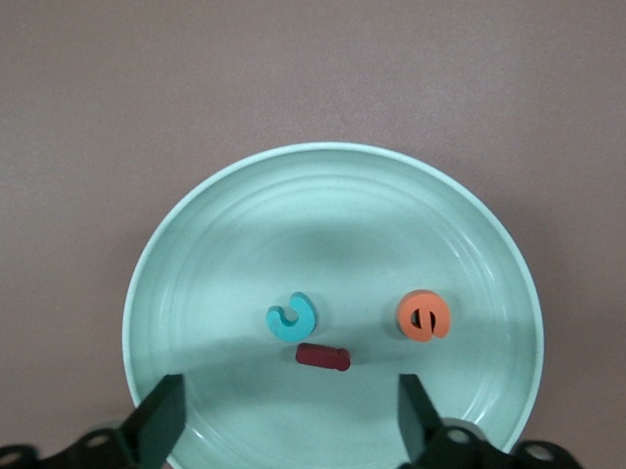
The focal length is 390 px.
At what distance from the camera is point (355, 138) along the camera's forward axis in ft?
0.630

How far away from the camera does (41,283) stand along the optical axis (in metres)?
0.211

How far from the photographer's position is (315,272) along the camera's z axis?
7.76 inches

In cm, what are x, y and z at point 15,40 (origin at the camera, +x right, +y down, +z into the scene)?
(-14.9, -9.7, 19.4)

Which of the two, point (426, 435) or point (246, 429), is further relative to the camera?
point (246, 429)

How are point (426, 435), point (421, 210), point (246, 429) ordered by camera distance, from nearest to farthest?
point (426, 435) < point (421, 210) < point (246, 429)

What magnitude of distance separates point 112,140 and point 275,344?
136mm

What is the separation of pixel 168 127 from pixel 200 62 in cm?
3.6

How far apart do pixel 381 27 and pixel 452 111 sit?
5.3 cm

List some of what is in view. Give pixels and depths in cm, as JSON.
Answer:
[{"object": "green plate", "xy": [491, 255], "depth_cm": 17.7}]

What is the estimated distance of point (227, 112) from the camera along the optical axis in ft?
0.635

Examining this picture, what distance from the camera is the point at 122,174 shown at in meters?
0.201

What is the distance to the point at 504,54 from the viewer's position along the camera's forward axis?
18.2 cm

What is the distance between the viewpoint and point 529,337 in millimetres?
175

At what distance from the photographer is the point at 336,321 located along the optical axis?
0.200 m

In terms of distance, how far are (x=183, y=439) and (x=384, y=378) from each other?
0.359 feet

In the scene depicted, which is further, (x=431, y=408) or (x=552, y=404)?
(x=552, y=404)

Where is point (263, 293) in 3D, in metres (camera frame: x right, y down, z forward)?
(-0.026, 0.030, 0.200)
